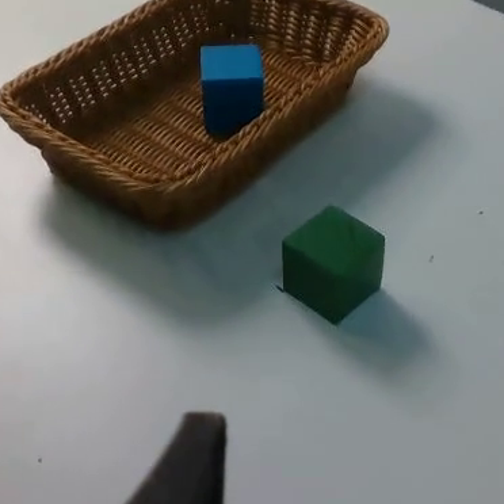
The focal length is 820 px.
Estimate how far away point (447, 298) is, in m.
0.57
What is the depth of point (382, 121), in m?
0.72
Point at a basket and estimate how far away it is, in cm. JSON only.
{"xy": [111, 109], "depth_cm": 71.3}
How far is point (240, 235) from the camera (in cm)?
62.0
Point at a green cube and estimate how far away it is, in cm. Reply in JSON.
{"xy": [333, 254], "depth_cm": 53.4}
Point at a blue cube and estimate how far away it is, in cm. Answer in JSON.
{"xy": [231, 68], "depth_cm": 66.0}
